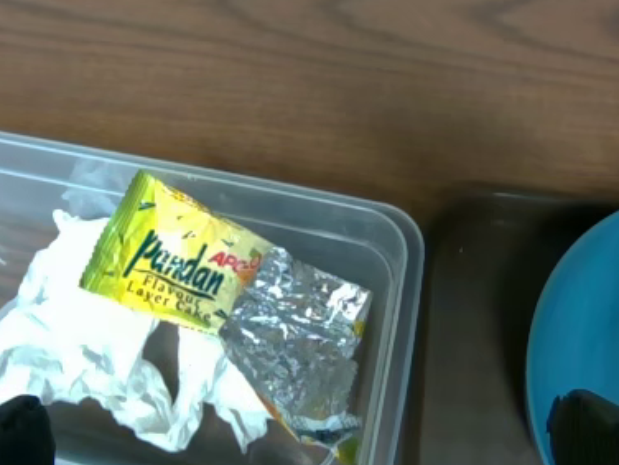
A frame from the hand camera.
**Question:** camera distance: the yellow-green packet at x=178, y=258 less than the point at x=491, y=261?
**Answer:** Yes

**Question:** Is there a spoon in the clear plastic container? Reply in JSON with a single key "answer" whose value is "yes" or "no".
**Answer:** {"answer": "no"}

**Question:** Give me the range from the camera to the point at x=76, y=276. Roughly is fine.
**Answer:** Around 0.27 meters

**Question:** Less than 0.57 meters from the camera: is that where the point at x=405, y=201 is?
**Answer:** Yes

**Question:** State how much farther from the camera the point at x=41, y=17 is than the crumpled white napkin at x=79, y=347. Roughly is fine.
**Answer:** Around 0.15 meters

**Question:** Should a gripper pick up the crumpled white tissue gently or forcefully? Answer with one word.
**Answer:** Gently

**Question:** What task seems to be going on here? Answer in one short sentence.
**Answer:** The gripper seems to be clearing up wrappers and crumpled tissue.

